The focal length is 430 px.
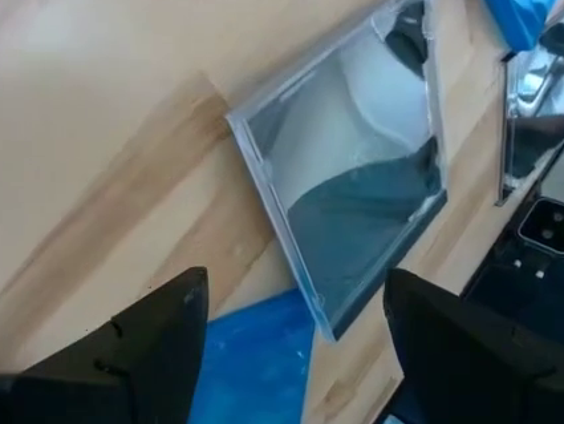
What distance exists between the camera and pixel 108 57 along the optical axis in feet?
0.460

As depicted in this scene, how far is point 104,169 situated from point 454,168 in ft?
0.829

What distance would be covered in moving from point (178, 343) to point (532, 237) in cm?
42.3

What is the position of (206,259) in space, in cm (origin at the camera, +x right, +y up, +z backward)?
(-3.5, -2.2, -19.6)

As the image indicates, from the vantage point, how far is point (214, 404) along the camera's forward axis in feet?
0.759

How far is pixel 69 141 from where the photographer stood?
14.0 centimetres

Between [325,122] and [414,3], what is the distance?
3.34 inches

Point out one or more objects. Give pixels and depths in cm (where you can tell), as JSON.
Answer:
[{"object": "clear case", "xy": [358, 189]}, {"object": "blue case", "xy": [252, 354], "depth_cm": 23.8}]

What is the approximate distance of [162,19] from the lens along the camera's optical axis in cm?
14.8

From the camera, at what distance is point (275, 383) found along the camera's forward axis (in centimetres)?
26.3

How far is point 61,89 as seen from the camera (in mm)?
134

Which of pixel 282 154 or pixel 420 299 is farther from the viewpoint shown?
pixel 282 154

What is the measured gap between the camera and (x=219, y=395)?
0.761 ft

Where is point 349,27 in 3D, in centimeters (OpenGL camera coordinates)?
(3.2, 8.8, -20.6)

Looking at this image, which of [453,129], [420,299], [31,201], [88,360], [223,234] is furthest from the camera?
[453,129]

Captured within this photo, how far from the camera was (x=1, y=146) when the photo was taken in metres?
0.128

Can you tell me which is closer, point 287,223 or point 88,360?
point 88,360

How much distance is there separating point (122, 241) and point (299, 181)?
9.2 cm
